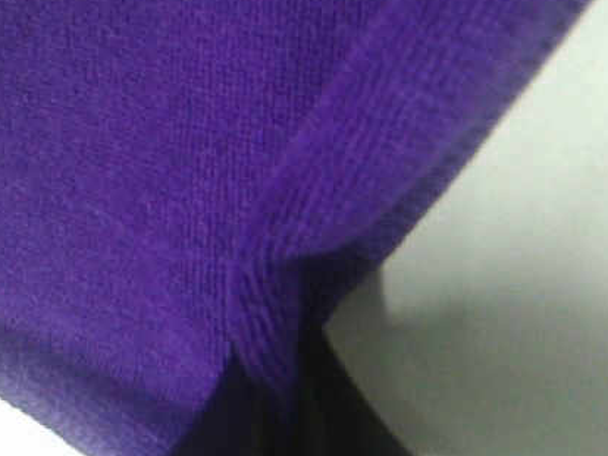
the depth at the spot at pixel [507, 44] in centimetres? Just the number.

9.2

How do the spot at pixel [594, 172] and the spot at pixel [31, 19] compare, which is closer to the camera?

spot at pixel [594, 172]

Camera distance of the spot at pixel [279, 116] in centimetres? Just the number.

11.0

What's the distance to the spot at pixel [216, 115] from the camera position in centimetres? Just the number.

11.3

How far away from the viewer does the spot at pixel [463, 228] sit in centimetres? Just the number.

10.4

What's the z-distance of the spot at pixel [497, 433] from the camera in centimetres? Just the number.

11.4

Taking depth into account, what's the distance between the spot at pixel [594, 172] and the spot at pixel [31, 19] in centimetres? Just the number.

9.2

